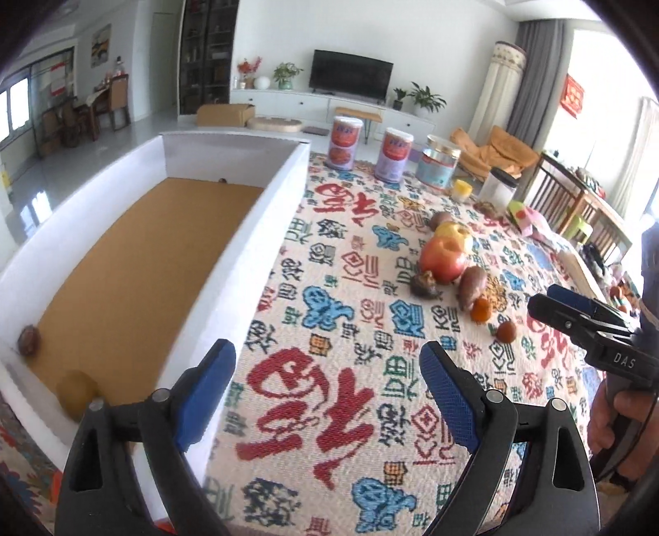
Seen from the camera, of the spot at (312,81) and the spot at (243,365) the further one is the spot at (312,81).
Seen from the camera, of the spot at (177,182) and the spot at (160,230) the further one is the spot at (177,182).
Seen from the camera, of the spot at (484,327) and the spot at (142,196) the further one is the spot at (142,196).
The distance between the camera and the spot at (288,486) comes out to 15.2 centimetres.
